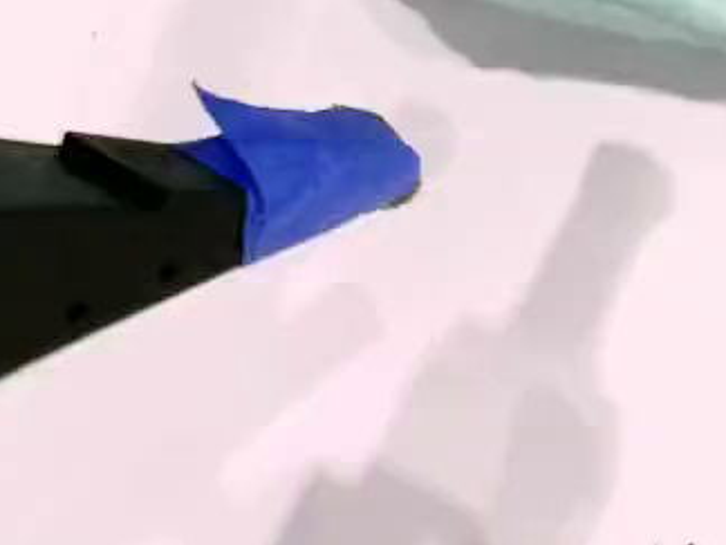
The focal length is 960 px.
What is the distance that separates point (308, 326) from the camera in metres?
0.17

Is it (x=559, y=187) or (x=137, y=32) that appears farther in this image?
(x=137, y=32)

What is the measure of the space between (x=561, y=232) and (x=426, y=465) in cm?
4.5

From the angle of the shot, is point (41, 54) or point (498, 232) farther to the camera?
point (41, 54)

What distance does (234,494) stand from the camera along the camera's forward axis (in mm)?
176

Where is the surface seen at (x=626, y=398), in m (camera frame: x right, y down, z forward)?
(0.038, 0.020, 0.137)

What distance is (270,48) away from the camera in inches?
7.53

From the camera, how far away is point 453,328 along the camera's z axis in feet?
0.51

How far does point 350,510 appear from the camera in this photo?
0.16 m

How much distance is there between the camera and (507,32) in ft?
0.52

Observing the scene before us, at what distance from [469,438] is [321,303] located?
0.127 ft

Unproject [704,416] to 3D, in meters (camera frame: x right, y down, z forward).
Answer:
(0.047, 0.022, 0.130)

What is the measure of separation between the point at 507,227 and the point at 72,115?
0.375ft

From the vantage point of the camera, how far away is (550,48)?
0.15m

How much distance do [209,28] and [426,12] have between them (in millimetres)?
54

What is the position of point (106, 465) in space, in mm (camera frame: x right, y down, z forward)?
(-46, 39, 195)

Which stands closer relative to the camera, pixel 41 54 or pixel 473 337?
pixel 473 337

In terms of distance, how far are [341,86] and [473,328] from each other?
59mm

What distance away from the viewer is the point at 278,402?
174mm

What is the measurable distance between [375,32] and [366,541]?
9.7cm

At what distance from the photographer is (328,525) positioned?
0.16m
